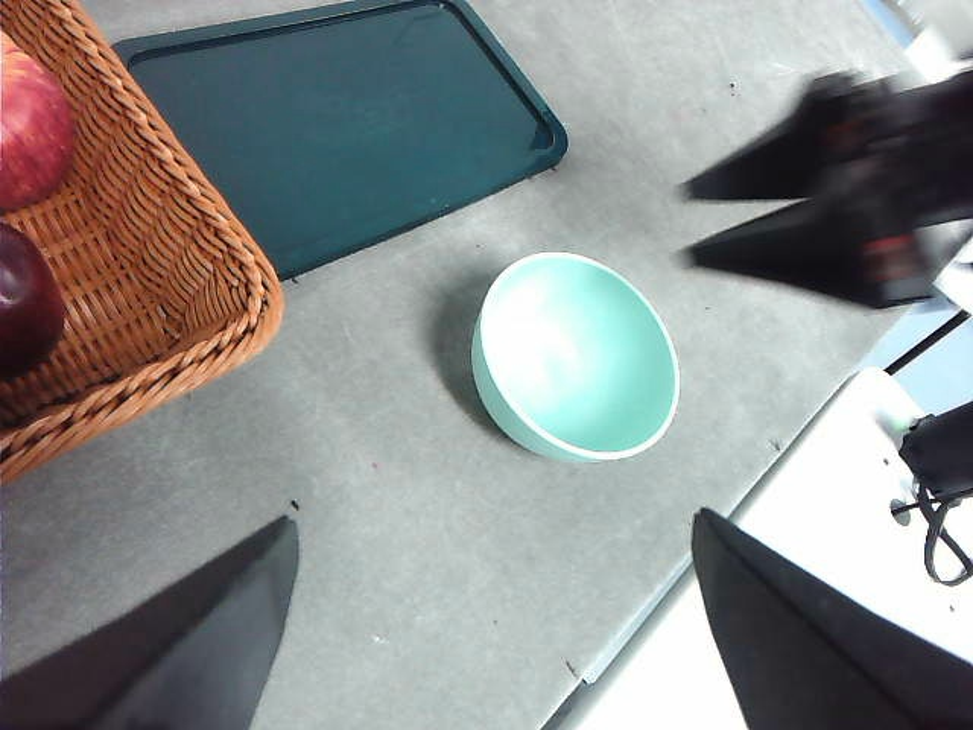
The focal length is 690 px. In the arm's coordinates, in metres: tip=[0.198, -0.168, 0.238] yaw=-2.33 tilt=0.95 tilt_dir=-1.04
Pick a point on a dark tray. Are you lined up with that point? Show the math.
Dark tray: pixel (336, 128)
Where the gripper would land if it went straight down: (319, 681)
Offset right in the image ≈ -0.032 m (measured parallel to the ground, though from here the point appears right of the landing spot)
Offset up in the image ≈ 0.306 m
Image right, in the arm's axes = (cos(yaw), sin(yaw)) = (cos(-2.33), sin(-2.33)) = (-0.688, -0.725)
Image up, in the arm's axes = (-sin(yaw), cos(yaw)) = (0.725, -0.688)
Move = offset right · image right + offset up · image up = -0.032 · (-0.688, -0.725) + 0.306 · (0.725, -0.688) = (0.244, -0.187) m
Target = tip + move = (0.198, -0.168) + (0.244, -0.187) = (0.442, -0.355) m
Length of the move = √(0.244² + (-0.187)²) = 0.307 m
Lined up (within 0.02 m)? 0.307 ≥ 0.02, so no
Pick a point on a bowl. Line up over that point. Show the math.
Bowl: pixel (578, 358)
Where the gripper would land if it went straight down: (319, 681)
Offset right in the image ≈ 0.135 m
Offset up in the image ≈ 0.189 m
Image right, in the arm's axes = (cos(yaw), sin(yaw)) = (cos(-2.33), sin(-2.33)) = (-0.688, -0.725)
Image up, in the arm's axes = (-sin(yaw), cos(yaw)) = (0.725, -0.688)
Move = offset right · image right + offset up · image up = 0.135 · (-0.688, -0.725) + 0.189 · (0.725, -0.688) = (0.044, -0.228) m
Target = tip + move = (0.198, -0.168) + (0.044, -0.228) = (0.242, -0.396) m
Length of the move = √(0.044² + (-0.228)²) = 0.232 m
Lined up before the move (within 0.02 m)? 0.232 ≥ 0.02, so no
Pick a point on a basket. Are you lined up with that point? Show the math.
Basket: pixel (154, 304)
Where the gripper would land if it went straight down: (319, 681)
Offset right in the image ≈ -0.100 m
Offset up in the image ≈ 0.156 m
Image right, in the arm's axes = (cos(yaw), sin(yaw)) = (cos(-2.33), sin(-2.33)) = (-0.688, -0.725)
Image up, in the arm's axes = (-sin(yaw), cos(yaw)) = (0.725, -0.688)
Move = offset right · image right + offset up · image up = -0.100 · (-0.688, -0.725) + 0.156 · (0.725, -0.688) = (0.182, -0.035) m
Target = tip + move = (0.198, -0.168) + (0.182, -0.035) = (0.380, -0.203) m
Length of the move = √(0.182² + (-0.035)²) = 0.185 m
Lined up (within 0.02 m)? 0.185 ≥ 0.02, so no
